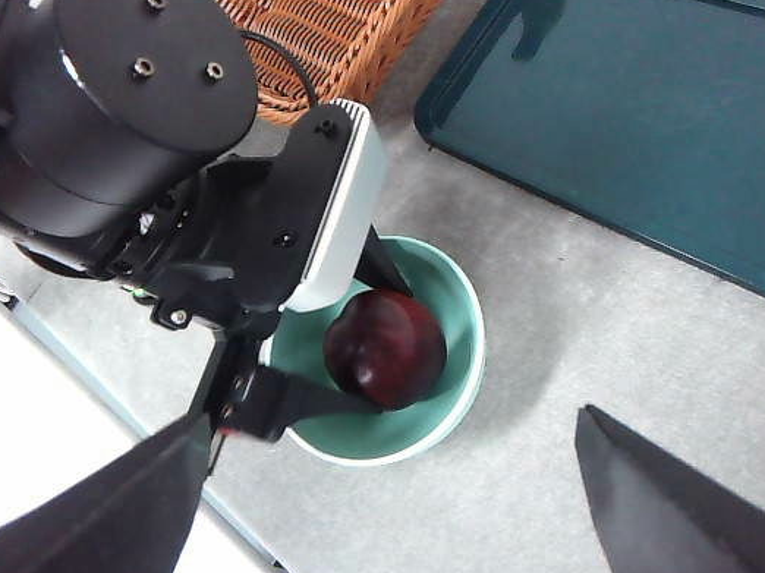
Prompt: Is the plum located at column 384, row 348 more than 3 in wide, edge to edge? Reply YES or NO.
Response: NO

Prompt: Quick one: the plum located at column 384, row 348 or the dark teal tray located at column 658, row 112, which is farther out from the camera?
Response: I'd go with the dark teal tray.

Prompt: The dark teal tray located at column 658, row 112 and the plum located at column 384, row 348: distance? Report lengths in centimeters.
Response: The distance is about 21.4 cm.

